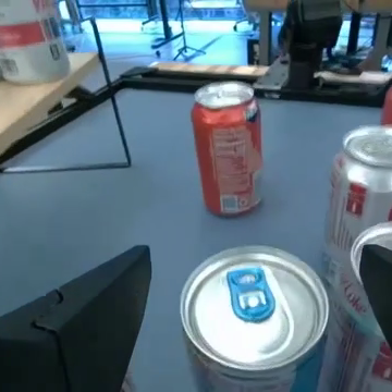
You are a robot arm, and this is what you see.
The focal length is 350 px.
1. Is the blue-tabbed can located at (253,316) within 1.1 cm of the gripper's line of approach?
No.
